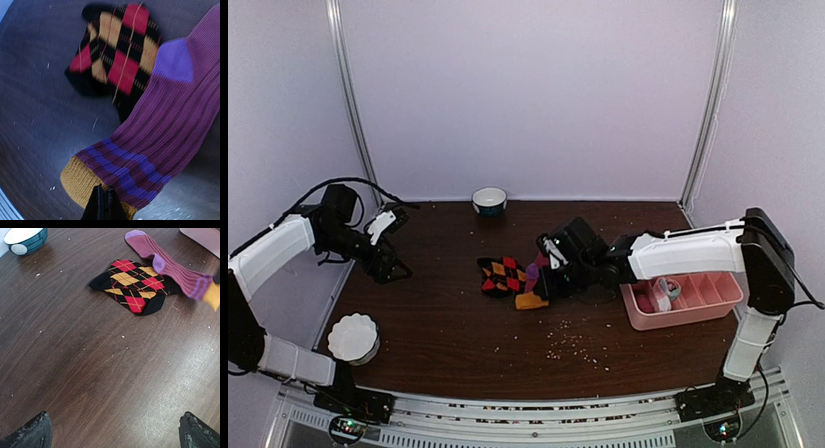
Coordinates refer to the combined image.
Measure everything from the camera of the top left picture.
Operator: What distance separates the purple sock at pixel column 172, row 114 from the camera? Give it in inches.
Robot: 5.6 inches
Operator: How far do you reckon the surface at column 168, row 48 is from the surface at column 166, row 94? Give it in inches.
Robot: 2.0 inches
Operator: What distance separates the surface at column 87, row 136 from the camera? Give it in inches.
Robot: 7.4 inches
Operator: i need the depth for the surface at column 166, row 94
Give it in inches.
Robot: 5.7 inches
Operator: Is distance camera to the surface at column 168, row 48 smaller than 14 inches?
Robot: yes
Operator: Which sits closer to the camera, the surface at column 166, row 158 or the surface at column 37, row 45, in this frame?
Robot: the surface at column 166, row 158
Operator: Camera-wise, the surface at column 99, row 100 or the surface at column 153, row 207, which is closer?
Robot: the surface at column 153, row 207
